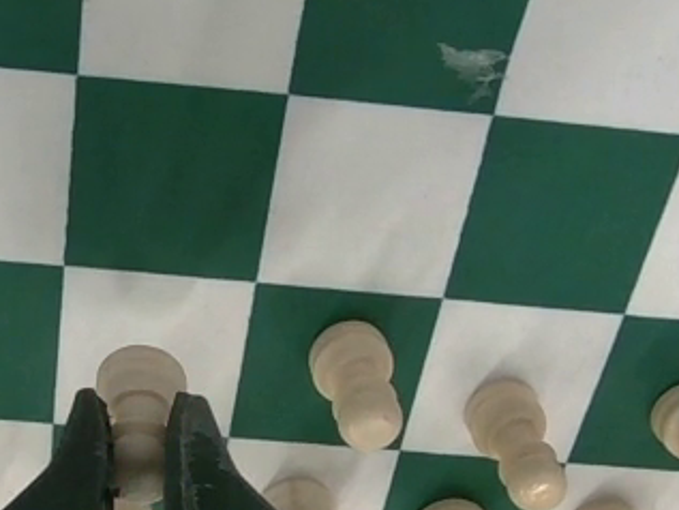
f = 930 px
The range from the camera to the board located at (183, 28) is 6.2 inches.
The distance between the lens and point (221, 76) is 6.4 inches.
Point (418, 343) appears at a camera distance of 7.6 inches.
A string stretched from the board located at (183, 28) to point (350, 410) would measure 2.9 inches.
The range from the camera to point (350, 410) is 6.6 inches.
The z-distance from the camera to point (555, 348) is 7.8 inches.
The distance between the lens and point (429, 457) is 8.1 inches.
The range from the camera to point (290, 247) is 7.0 inches.
